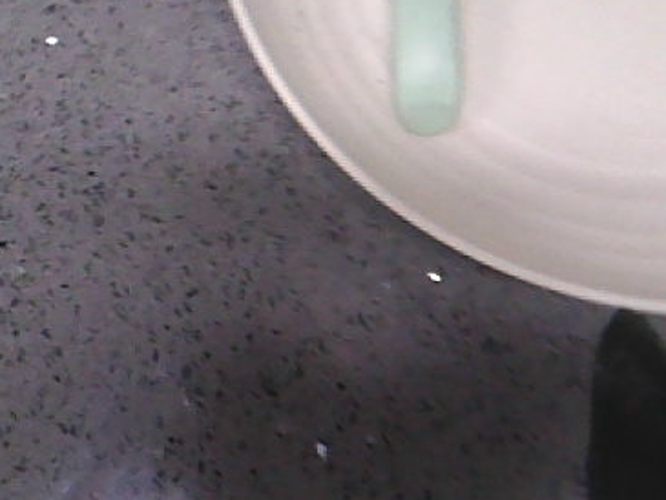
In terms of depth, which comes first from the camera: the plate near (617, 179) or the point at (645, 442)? The point at (645, 442), by the look of it.
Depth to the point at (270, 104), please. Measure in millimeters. Approximately 248 millimeters.
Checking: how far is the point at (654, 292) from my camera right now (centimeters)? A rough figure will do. Depth: 21 centimeters.
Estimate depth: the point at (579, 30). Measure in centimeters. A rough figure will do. About 24 centimeters from the camera.
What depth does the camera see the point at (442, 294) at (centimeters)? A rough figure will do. That's 23 centimeters.
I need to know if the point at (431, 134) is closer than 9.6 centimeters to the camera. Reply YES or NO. NO.
